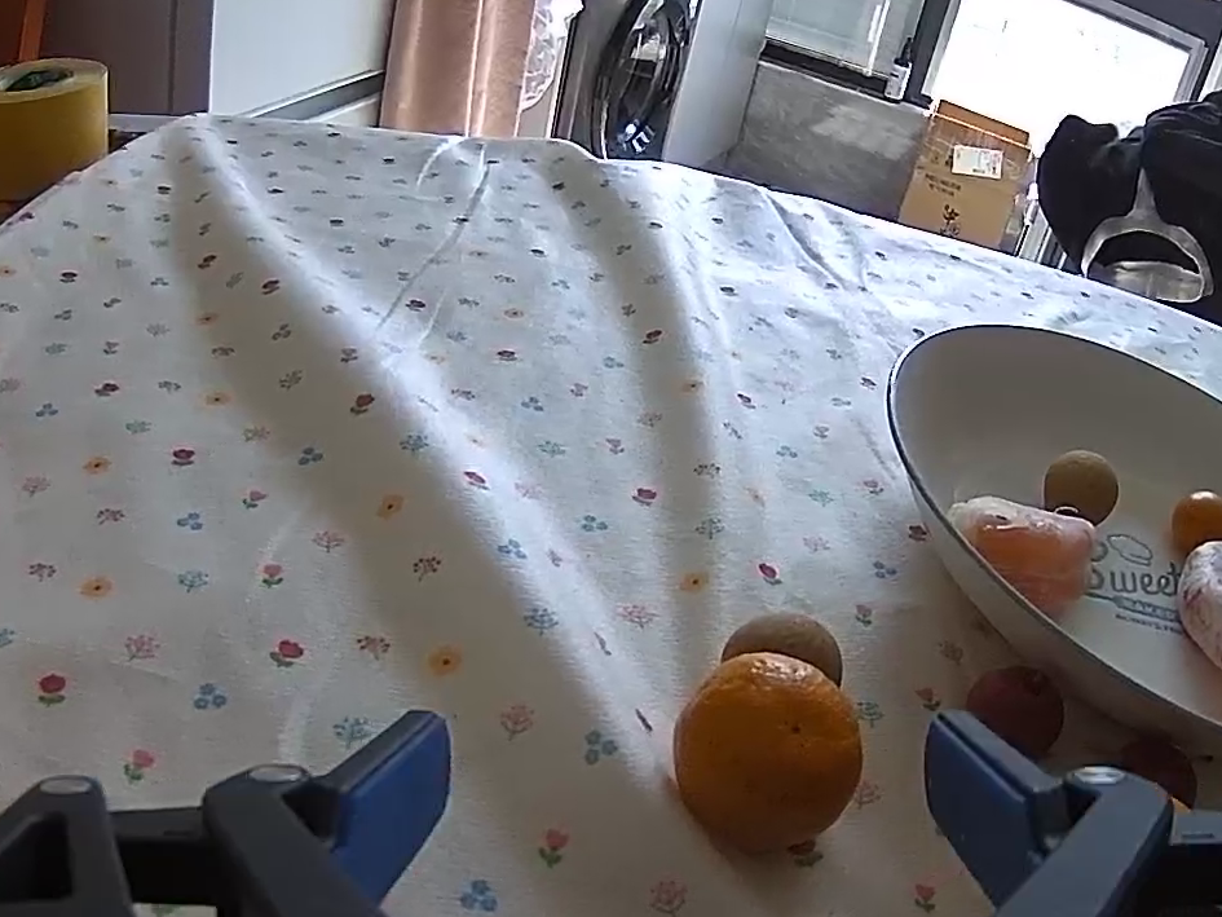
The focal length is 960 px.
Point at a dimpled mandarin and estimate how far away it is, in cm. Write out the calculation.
Position in the image: (768, 750)
Opposite edges: (697, 822), (835, 685)
Size in the image = sqrt((835 - 697)^2 + (822 - 685)^2) = 194 px
Real size: about 3.8 cm
Depth = focal length * real size / size in the image = 960 * 3.8 / 194 = 18.8 cm
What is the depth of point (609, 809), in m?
0.19
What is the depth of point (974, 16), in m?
2.48
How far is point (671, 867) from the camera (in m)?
0.18
